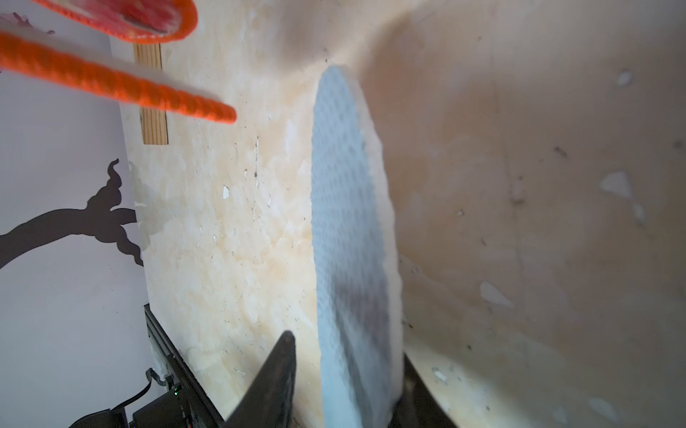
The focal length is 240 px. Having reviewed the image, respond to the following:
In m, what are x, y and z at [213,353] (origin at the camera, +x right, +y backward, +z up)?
(-0.144, -0.285, -0.163)

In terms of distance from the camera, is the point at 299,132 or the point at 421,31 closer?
the point at 421,31

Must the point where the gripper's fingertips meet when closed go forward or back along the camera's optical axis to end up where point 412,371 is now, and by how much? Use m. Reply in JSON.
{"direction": "back", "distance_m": 0.024}

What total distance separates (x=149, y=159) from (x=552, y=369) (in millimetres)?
471

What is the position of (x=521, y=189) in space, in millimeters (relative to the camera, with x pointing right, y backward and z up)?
(56, -71, 5)

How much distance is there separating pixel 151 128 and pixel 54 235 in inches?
16.22

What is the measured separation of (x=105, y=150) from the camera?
0.521 m

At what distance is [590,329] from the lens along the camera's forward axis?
0.065 m

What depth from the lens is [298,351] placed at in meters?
0.164

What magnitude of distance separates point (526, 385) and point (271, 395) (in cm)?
7.9

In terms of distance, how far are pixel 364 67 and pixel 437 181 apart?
55 mm

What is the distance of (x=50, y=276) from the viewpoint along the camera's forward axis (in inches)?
18.61

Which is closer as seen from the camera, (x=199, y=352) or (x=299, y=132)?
(x=299, y=132)

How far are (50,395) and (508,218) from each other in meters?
0.824

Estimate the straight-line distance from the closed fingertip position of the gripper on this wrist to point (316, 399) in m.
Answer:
0.093

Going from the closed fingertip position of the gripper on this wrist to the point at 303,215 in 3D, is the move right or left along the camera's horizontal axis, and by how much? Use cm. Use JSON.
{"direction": "left", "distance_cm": 1.9}

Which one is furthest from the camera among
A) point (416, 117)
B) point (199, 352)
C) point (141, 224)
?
point (141, 224)

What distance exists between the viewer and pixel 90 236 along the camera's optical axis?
0.512m

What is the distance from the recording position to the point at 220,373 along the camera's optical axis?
0.901 ft

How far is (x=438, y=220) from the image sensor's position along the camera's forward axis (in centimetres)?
8.9

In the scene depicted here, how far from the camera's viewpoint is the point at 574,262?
6.6cm

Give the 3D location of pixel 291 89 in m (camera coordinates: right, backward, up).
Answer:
(-0.024, -0.136, 0.061)

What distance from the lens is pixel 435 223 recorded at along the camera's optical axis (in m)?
0.089

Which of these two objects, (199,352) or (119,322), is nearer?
(199,352)

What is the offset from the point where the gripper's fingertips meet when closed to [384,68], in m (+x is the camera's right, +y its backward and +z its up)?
(0.019, -0.001, 0.102)

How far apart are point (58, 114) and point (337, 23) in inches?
25.75

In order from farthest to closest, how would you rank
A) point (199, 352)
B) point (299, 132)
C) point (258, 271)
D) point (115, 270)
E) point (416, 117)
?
1. point (115, 270)
2. point (199, 352)
3. point (258, 271)
4. point (299, 132)
5. point (416, 117)
